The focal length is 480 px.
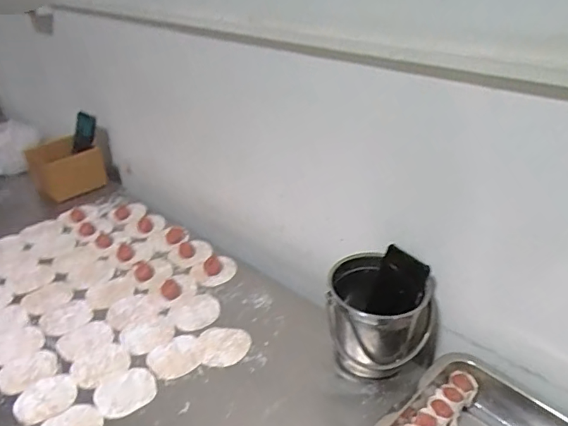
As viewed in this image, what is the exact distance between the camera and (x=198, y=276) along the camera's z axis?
2.901ft

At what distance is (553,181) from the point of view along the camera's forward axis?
53.8 cm

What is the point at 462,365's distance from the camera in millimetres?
633

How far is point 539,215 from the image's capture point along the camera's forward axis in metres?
0.567

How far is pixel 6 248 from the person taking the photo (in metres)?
0.981

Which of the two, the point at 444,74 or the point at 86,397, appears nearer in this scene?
the point at 444,74

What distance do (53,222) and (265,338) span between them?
0.600 m

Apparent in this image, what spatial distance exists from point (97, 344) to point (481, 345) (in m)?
0.569

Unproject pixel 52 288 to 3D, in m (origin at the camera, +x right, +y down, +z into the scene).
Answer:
(-0.420, 0.137, 0.874)

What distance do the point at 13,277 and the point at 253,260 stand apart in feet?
1.492

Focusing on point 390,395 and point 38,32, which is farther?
point 38,32

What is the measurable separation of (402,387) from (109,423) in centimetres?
39.8

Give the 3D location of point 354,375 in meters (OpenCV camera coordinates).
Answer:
(0.099, 0.230, 0.677)

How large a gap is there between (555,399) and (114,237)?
82.2cm

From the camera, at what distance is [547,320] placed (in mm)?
593

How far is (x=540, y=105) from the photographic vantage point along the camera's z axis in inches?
20.17

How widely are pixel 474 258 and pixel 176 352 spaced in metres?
0.452

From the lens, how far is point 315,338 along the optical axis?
0.733m

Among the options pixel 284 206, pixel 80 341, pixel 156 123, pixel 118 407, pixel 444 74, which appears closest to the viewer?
pixel 444 74

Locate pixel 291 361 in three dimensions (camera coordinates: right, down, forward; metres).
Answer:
(0.011, 0.218, 0.703)

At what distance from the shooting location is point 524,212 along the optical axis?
0.585 m

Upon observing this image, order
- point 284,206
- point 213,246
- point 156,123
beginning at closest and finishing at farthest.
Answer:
point 284,206 → point 213,246 → point 156,123
